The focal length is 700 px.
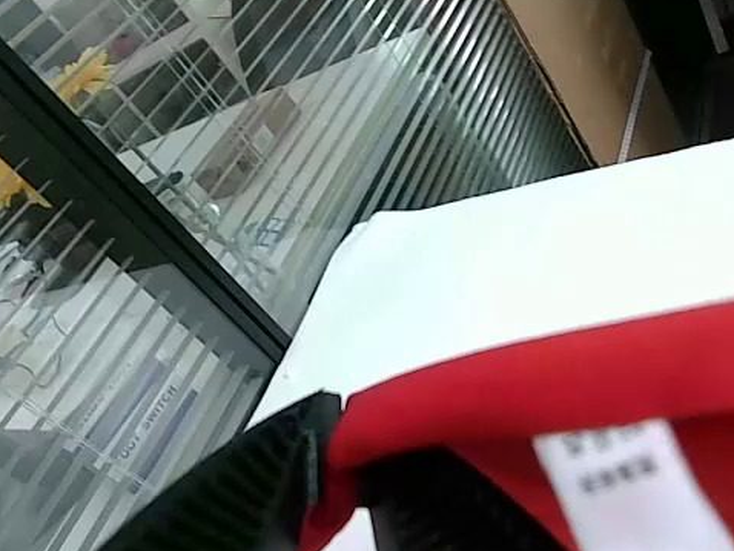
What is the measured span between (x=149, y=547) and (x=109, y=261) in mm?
629

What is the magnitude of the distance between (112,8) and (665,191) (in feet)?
1.869

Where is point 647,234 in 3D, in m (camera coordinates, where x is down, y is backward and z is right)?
(-0.030, -0.514, 0.205)

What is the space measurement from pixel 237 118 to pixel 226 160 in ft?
0.192

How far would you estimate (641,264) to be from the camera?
49.9 cm

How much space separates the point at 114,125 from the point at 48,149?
0.090m

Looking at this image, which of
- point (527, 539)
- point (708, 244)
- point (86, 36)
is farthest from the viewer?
point (86, 36)

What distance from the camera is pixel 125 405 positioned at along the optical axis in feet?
2.207

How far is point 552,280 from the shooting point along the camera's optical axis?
0.528m

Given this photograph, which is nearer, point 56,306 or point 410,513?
point 410,513

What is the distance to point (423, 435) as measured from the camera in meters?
0.116

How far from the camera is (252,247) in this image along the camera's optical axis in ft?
2.705

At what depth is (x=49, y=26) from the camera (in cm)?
68.1

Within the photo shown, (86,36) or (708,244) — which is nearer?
(708,244)

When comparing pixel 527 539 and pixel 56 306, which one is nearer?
pixel 527 539

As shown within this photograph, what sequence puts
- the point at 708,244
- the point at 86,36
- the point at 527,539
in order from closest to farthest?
the point at 527,539 < the point at 708,244 < the point at 86,36

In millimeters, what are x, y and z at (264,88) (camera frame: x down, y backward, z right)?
(-234, -880, -128)

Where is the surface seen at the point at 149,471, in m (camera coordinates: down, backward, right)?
(0.188, -0.667, -0.208)

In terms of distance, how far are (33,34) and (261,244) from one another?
0.318 m

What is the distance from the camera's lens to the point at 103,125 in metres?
0.707

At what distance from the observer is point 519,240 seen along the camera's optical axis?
572mm

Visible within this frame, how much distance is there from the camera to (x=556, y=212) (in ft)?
1.881

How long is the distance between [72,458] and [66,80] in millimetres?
360
